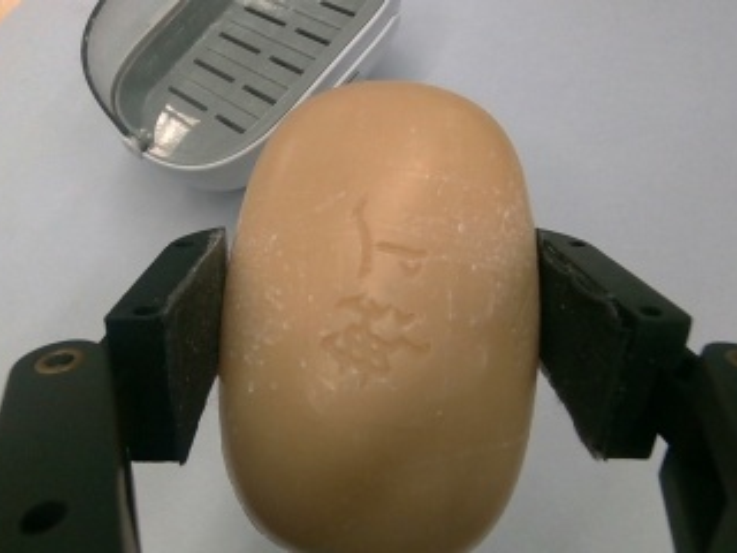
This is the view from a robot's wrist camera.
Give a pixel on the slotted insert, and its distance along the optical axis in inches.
236,58, 7.9 inches
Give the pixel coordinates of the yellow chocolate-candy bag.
no yellow chocolate-candy bag in this image
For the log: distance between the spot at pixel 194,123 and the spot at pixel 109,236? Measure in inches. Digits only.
2.8
